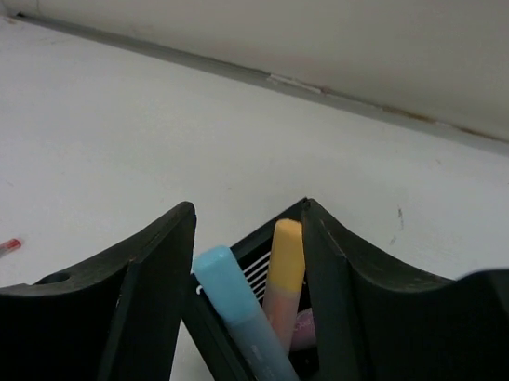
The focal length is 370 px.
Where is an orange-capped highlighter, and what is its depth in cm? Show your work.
Location: (287, 260)
Edges: (276, 335), (294, 222)
Apparent size = √((294 − 276)² + (335 − 222)²) = 114 px
Actual size ≈ 7.0 cm
Depth = focal length × actual size ÷ apparent size = 370 × 7.0 ÷ 114 = 22.7 cm
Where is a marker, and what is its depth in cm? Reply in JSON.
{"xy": [217, 269], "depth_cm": 21.0}
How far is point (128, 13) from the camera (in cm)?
59.1
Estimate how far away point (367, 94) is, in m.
0.48
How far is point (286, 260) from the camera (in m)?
0.23
